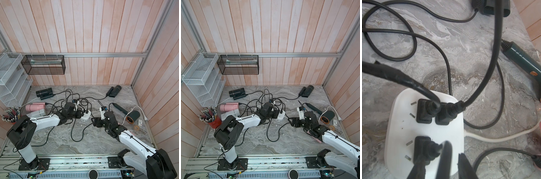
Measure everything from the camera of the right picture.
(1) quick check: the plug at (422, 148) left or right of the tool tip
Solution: left
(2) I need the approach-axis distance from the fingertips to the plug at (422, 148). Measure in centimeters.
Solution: 2.0
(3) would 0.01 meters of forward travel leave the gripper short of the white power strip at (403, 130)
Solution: Yes.
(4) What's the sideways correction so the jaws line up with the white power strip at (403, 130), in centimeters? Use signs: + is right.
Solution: -4.1
